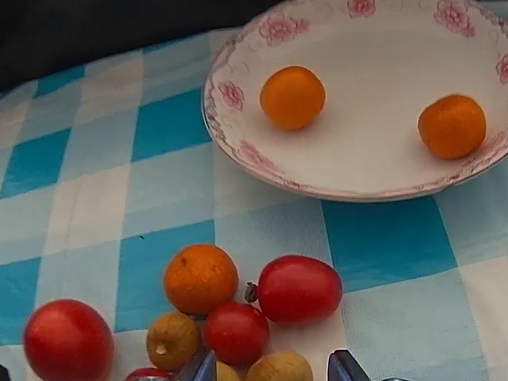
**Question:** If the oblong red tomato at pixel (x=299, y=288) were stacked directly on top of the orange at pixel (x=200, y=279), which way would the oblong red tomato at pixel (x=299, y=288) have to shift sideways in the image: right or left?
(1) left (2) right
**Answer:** 1

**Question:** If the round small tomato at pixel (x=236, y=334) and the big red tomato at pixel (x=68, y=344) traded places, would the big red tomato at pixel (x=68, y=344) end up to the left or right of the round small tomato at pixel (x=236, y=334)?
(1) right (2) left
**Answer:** 1

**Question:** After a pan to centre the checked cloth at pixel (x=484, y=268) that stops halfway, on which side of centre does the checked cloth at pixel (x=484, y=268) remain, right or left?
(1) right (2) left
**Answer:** 1

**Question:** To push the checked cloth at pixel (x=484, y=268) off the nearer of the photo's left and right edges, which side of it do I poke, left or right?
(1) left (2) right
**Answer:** 1

